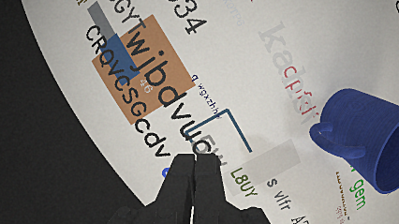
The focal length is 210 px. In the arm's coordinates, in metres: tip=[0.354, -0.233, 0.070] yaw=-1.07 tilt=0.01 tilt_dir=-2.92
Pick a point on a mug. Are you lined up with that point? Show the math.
Mug: at (372, 133)
Where the gripper would land: (204, 110)
Offset right in the picture ≈ 0.142 m
Offset up in the picture ≈ 0.002 m
Picture right, in the arm's axes = (cos(yaw), sin(yaw)) = (cos(-1.07), sin(-1.07)) = (0.480, -0.877)
Picture up, in the arm's axes = (-sin(yaw), cos(yaw)) = (0.877, 0.480)
Move = offset right × picture right + offset up × picture up = 0.142 × (0.480, -0.877) + 0.002 × (0.877, 0.480) = (0.070, -0.124) m
Target = tip + move = (0.354, -0.233) + (0.070, -0.124) = (0.424, -0.357) m
Length of the move = √(0.070² + (-0.124)²) = 0.142 m
Lined up (within 0.02 m)? 0.142 ≥ 0.02, so no
